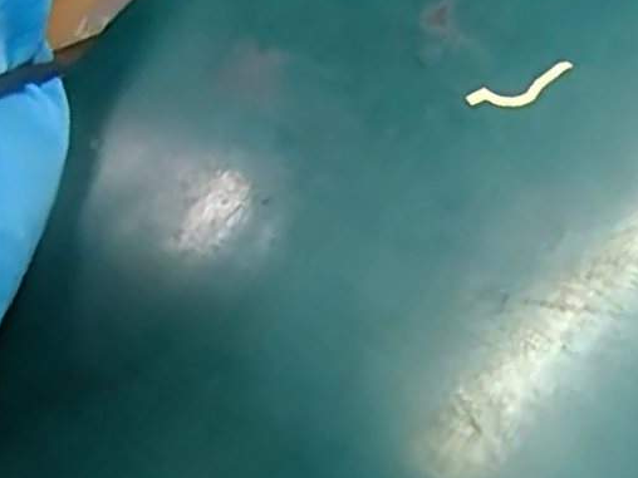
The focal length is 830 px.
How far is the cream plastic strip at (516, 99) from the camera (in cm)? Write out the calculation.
Edges: (465, 100), (573, 66)
Real span ~ 3.8 cm
Span in pixels = sqrt((573 - 465)**2 + (100 - 66)**2) = 113 px
Depth = focal length * real span / span in pixels = 830 * 3.8 / 113 = 27.9 cm
